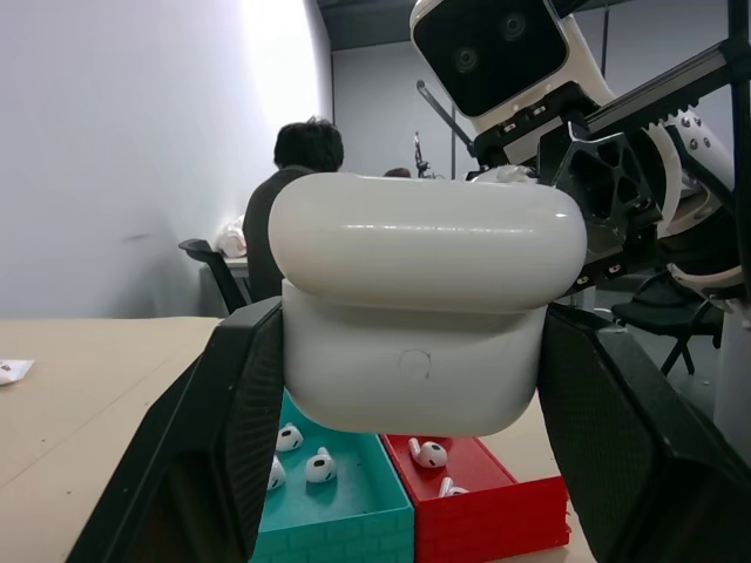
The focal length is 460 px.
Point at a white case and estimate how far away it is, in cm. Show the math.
Location: (411, 311)
Opposite edges: (282, 299), (545, 313)
Apparent size = sqrt((545 - 282)^2 + (313 - 299)^2) = 263 px
True size ≈ 5.0 cm
Depth = focal length * true size / apparent size = 460 * 5.0 / 263 = 8.7 cm
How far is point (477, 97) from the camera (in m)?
0.15
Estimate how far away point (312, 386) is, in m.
0.09
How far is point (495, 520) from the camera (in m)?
0.22
